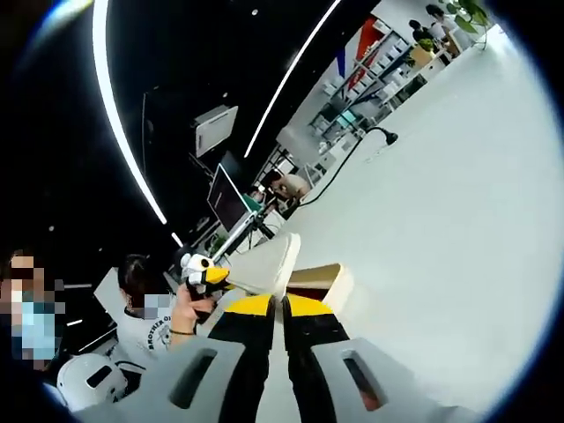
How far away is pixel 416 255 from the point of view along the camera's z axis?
11.0 centimetres

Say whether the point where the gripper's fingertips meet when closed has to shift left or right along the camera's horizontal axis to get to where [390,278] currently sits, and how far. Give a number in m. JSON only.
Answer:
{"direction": "right", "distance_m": 0.074}

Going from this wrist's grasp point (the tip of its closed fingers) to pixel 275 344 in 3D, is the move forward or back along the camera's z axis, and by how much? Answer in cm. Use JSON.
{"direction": "forward", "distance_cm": 2.9}

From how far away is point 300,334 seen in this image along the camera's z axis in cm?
6.6

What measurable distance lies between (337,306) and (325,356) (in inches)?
3.69

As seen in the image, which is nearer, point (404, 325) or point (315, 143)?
point (404, 325)

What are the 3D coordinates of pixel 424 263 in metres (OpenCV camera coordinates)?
(0.102, 0.037, 0.098)

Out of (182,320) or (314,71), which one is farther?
(314,71)

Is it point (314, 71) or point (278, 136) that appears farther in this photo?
point (278, 136)

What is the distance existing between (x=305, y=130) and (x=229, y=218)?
531.7 centimetres

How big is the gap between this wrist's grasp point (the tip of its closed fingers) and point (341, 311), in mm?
50

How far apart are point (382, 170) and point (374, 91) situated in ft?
15.656

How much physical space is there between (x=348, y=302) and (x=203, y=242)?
594.5 cm

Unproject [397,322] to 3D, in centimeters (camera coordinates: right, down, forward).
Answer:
(7.2, 6.9, 8.1)

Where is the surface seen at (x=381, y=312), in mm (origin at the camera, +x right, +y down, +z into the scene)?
(69, 69, 99)

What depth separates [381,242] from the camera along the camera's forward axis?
6.45 inches

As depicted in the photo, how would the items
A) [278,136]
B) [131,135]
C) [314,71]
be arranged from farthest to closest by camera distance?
[278,136] → [314,71] → [131,135]

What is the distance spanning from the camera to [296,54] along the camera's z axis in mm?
2686

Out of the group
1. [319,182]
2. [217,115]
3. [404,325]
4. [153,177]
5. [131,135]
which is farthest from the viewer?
[153,177]

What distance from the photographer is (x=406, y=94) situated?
2.617 metres

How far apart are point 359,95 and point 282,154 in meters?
3.329

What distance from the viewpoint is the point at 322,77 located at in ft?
13.656

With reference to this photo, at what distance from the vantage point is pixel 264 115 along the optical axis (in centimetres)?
427.5

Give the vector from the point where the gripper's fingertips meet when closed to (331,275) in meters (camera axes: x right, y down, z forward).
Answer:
(0.039, 0.008, 0.041)

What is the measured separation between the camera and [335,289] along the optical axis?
13.2cm

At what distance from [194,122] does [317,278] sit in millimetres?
3309

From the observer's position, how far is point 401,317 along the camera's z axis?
3.21 inches
